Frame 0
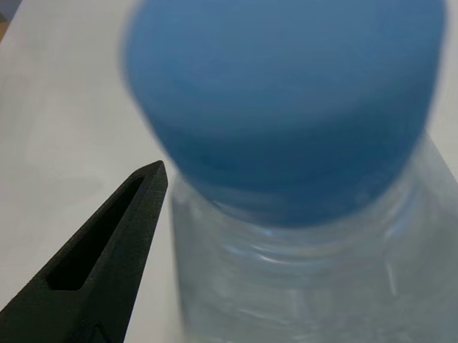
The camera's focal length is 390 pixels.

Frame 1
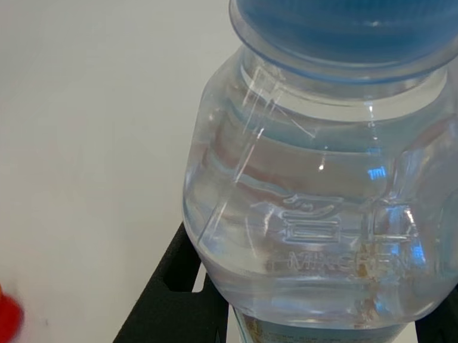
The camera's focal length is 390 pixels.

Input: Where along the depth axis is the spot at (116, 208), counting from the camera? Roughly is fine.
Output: Around 14 inches.
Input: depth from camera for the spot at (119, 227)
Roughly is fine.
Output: Around 14 inches.
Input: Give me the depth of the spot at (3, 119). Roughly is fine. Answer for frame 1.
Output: Around 18 inches.
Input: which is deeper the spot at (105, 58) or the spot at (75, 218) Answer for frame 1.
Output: The spot at (105, 58).
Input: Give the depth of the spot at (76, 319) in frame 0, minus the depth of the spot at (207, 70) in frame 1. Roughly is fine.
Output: -17 inches.
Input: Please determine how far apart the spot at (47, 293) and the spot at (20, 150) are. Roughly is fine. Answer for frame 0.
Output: Around 10 inches.
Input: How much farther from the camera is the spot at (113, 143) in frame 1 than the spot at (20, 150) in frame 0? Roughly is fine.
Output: 5 inches.
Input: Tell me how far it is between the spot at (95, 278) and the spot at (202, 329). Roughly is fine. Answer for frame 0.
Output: Around 5 inches.
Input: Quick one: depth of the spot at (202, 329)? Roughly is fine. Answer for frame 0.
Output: Around 8 inches.
